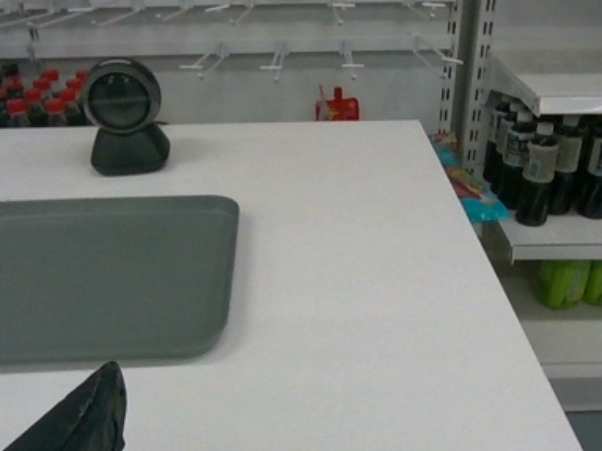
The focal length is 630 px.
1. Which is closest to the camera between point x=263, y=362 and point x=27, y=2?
Point x=263, y=362
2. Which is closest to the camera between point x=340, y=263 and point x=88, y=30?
Point x=340, y=263
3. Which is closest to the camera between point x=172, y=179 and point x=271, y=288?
Point x=271, y=288
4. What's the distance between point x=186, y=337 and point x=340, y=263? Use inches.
~6.7 in
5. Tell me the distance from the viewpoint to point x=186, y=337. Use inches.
~19.9 in
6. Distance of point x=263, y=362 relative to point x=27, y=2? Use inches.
~43.6 in
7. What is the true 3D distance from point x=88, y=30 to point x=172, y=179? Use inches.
~28.2 in
